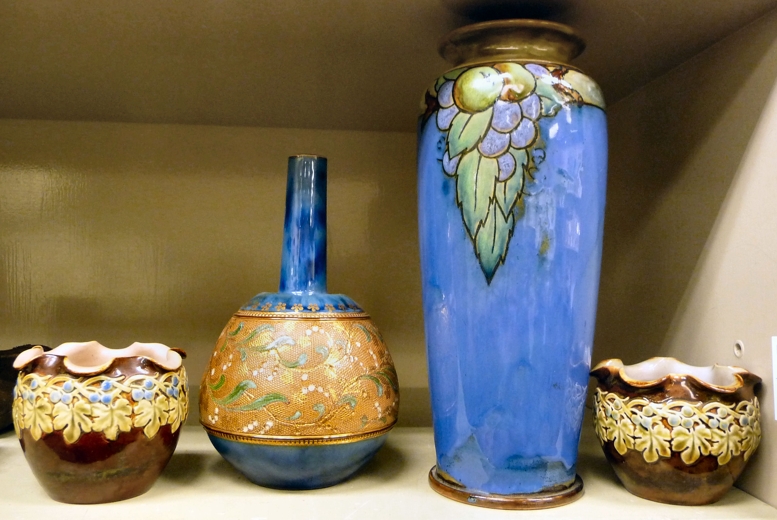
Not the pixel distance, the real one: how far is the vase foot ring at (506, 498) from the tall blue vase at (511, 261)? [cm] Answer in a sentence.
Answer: The 3D distance between the vase foot ring at (506, 498) and the tall blue vase at (511, 261) comes to 16.3 cm.
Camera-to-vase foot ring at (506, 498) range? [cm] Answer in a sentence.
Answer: The distance from the camera to the vase foot ring at (506, 498) is 66.6 cm.
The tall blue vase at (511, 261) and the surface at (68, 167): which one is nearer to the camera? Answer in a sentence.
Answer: Out of the tall blue vase at (511, 261) and the surface at (68, 167), closest to the camera is the tall blue vase at (511, 261).
